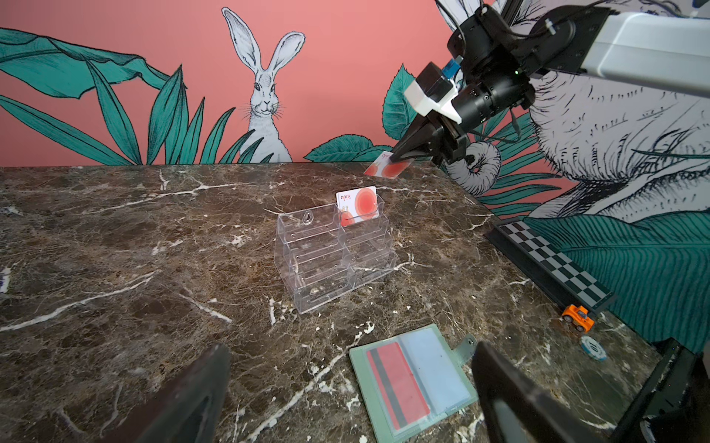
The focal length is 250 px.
the red credit card est. width - 0.050 meters
camera range to the red credit card - 0.317 meters
range the black-and-white checkered board at pixel x=558, y=263 to the red credit card at pixel x=400, y=391 - 0.499 meters
